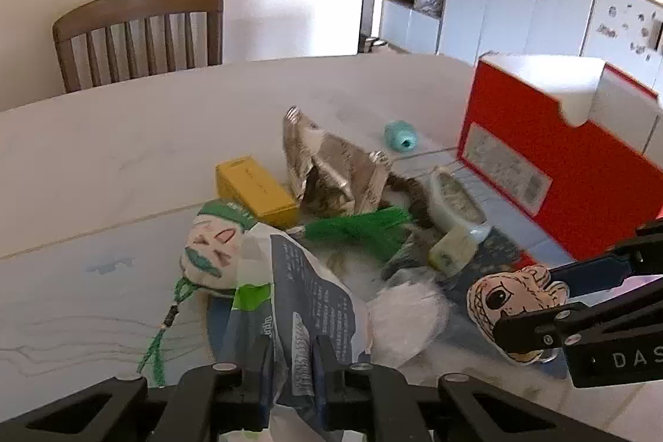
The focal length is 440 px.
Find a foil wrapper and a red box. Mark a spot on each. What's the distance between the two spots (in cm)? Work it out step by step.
Foil wrapper: pixel (336, 177), depth ≈ 30.2 cm
Red box: pixel (583, 148), depth ≈ 27.4 cm
Gap in the image plane ≈ 19.2 cm
Depth gap = 30.2 − 27.4 = 2.8 cm
Total distance = √(gap in the image plane² + depth gap²) = √(19.2² + 2.8²) = 19.4 cm
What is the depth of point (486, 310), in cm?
21.1
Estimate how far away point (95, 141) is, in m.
0.41
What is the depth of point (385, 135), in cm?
41.5
